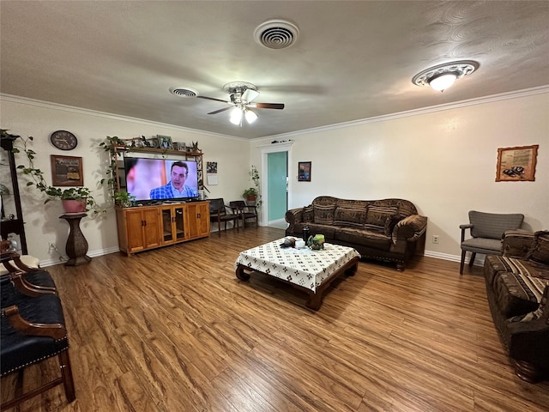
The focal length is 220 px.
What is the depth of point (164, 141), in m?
4.340
